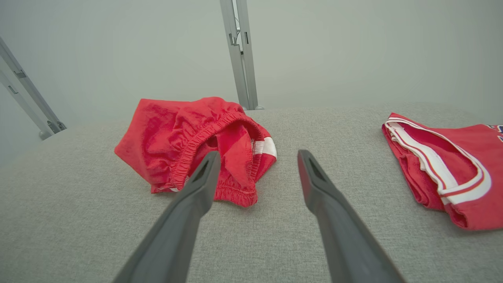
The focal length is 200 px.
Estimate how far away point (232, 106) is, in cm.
27.7
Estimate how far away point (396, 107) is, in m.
0.404
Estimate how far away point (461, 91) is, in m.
0.616
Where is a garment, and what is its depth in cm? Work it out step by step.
Location: (178, 130)
Endpoints: (124, 136), (276, 158)
Size in the image = sqrt((276 - 124)**2 + (158 - 136)**2) = 154 px
True size ~ 19.5 cm
Depth = focal length * true size / size in the image = 200 * 19.5 / 154 = 25.3 cm
